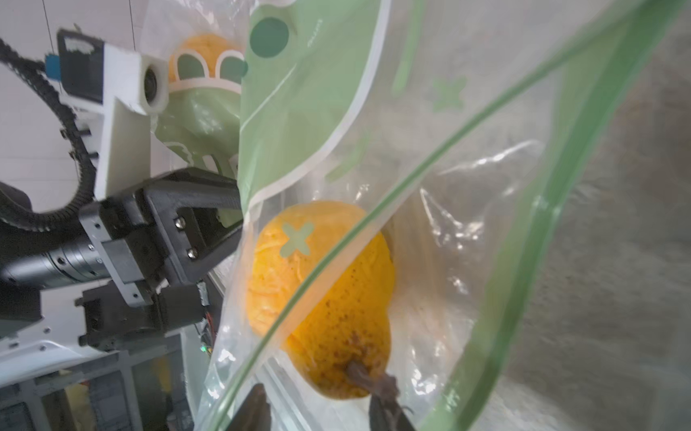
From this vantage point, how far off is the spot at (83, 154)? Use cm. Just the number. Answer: 16
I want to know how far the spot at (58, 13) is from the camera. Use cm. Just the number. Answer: 44
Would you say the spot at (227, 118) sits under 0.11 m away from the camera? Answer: no
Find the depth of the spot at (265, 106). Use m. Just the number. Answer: 0.13
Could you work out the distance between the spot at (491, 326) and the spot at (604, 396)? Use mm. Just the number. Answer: 32
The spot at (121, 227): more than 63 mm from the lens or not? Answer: yes
